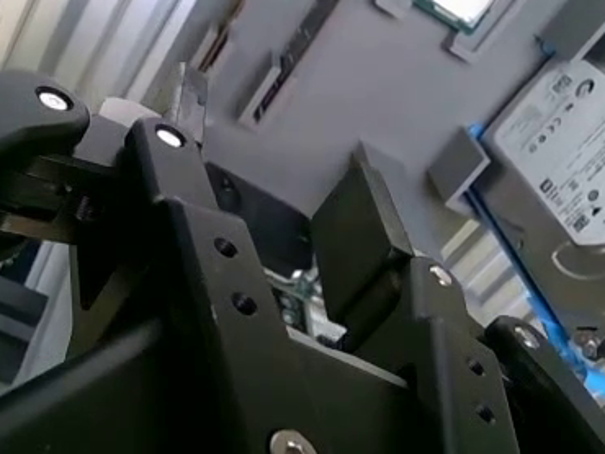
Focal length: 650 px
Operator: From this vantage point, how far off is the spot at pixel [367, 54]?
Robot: Roughly 13.2 in.
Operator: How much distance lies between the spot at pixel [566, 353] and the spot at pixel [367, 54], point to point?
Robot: roughly 6.7 in
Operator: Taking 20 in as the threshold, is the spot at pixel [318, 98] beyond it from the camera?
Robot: no
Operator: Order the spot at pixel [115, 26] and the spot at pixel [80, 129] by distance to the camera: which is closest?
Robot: The spot at pixel [80, 129] is nearer.
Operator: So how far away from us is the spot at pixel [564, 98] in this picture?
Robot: Maybe 12.5 in.
